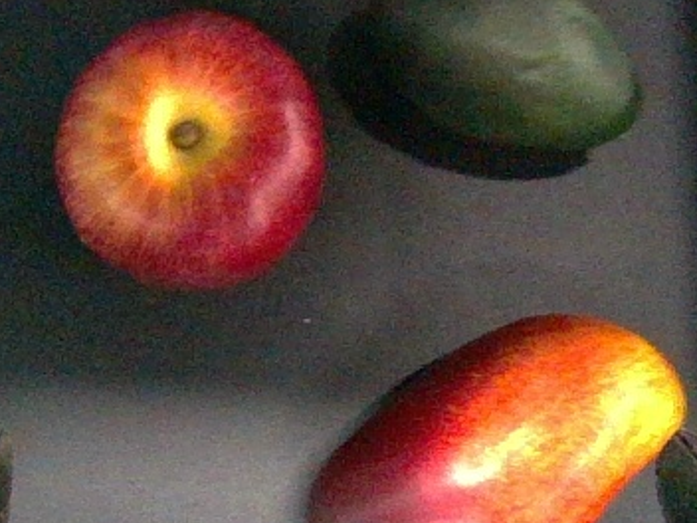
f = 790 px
Sorting the apple located at <191, 147> and the green fruit located at <505, 48> by pixel row counted from the top, smallest first, which ends up first in the list: the apple located at <191, 147> or the green fruit located at <505, 48>?
The green fruit
If I pad the canvas so the apple located at <191, 147> ends up centred, which side needs the extra padding, left or right?
Left
If someone wants the gripper to touch the green fruit located at <505, 48>, which way, left or right, should they move it in the camera's view?
Right
A vertical line sweeps across the photo from right to left. Which does it reach last, the apple located at <191, 147> or the green fruit located at <505, 48>?
The apple
